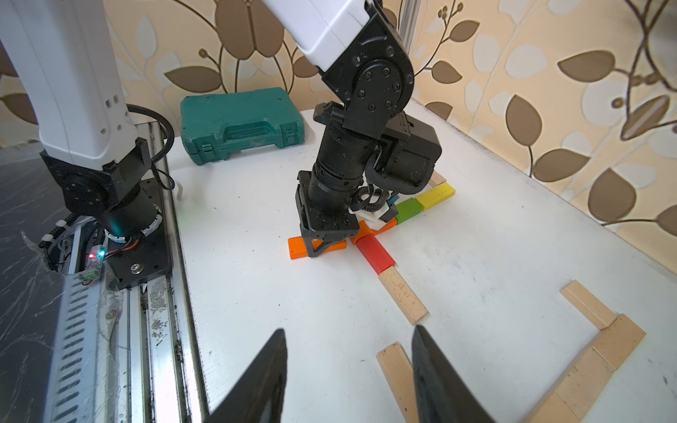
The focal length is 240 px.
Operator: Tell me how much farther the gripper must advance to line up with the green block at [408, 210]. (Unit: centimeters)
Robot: 33.0 centimeters
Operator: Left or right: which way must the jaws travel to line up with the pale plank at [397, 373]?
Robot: right
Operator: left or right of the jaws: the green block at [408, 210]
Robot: right
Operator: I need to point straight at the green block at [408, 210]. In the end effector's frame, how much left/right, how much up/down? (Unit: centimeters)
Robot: right 11.9 centimeters; down 11.4 centimeters
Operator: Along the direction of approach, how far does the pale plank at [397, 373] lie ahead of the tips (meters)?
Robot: 0.102 meters
